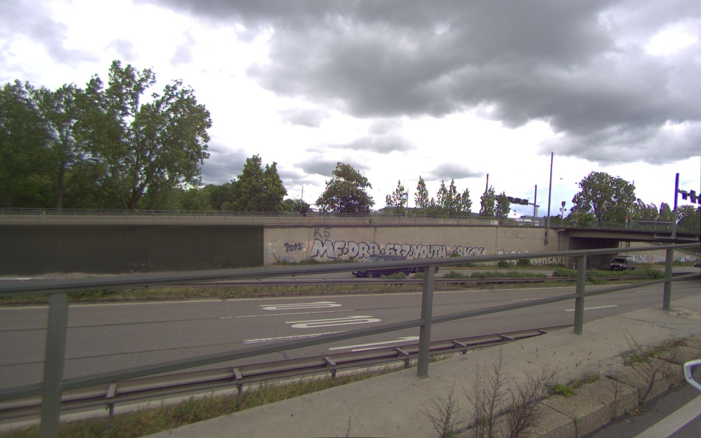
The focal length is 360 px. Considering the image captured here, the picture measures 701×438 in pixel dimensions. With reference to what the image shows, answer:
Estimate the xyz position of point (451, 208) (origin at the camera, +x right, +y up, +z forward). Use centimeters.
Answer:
(1931, 239, 7055)

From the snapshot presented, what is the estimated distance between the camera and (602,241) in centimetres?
7184

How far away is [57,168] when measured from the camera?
3340 centimetres

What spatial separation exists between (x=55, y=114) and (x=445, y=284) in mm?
37208

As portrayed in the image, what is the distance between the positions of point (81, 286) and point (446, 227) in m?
39.9

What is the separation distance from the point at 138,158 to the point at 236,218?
12920 mm

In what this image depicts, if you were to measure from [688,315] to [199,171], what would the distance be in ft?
150

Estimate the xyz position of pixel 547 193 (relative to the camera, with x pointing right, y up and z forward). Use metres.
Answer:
(32.09, 4.41, 59.40)

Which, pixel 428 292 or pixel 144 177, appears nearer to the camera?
pixel 428 292

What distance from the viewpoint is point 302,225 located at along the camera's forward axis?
119 ft

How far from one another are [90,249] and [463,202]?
182 ft

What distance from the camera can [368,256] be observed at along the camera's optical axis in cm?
4051

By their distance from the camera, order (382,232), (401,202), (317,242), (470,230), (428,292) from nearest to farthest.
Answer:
(428,292) → (317,242) → (382,232) → (470,230) → (401,202)

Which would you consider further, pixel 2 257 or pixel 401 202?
pixel 401 202

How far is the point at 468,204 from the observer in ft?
211

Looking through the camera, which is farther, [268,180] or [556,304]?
[268,180]

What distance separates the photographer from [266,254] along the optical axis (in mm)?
34241

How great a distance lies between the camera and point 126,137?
39.6m

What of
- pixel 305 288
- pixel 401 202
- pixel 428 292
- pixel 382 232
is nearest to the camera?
pixel 305 288

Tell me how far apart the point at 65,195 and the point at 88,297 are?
3416 cm

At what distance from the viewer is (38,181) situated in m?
39.2

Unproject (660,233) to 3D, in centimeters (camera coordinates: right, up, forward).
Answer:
(4400, -158, 5143)

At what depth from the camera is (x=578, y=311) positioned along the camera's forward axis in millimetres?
19521
